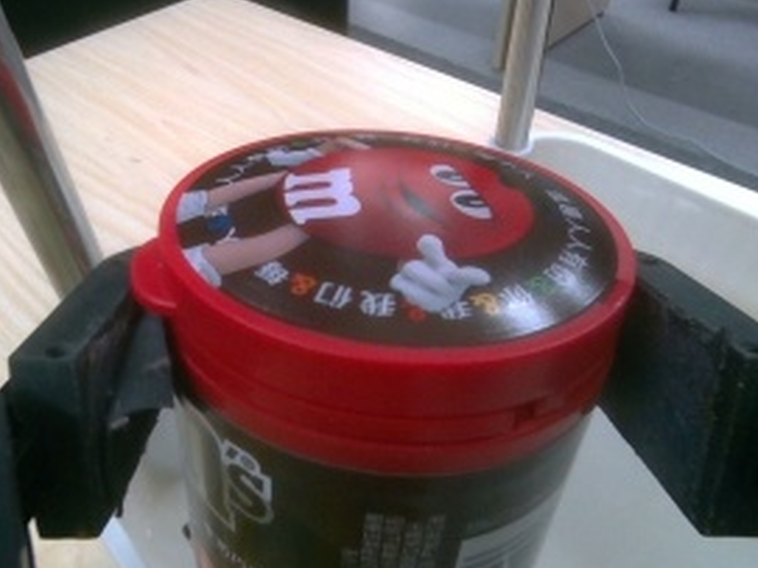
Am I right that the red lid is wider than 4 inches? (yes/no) no
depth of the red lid 2.8 inches
